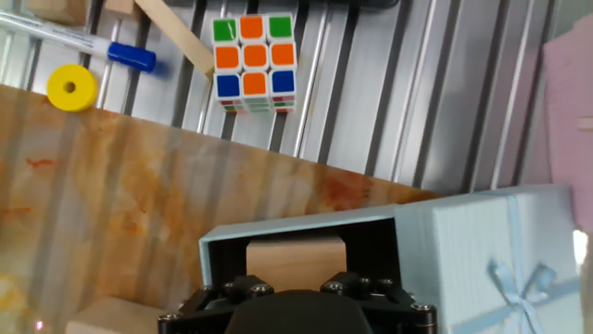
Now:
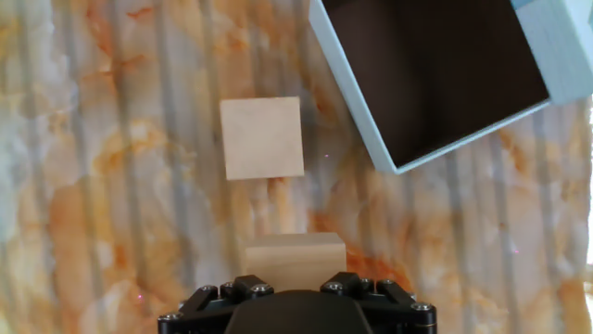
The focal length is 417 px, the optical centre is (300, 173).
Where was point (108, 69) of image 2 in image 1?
out of view
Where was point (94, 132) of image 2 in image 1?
out of view
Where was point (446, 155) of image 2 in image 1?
out of view
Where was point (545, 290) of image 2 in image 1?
out of view
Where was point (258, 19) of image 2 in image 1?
[165, 207]
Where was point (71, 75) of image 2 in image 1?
out of view
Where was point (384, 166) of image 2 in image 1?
out of view
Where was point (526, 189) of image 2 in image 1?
out of view
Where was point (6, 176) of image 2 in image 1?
out of view
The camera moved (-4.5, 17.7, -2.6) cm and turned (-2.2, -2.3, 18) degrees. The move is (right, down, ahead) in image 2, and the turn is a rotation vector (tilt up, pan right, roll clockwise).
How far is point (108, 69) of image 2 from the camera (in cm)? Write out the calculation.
Match in image 1: out of view, so can't triangulate
Depth: about 36.2 cm
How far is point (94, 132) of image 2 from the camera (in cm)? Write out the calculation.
Match in image 1: out of view, so can't triangulate
Depth: about 36.3 cm
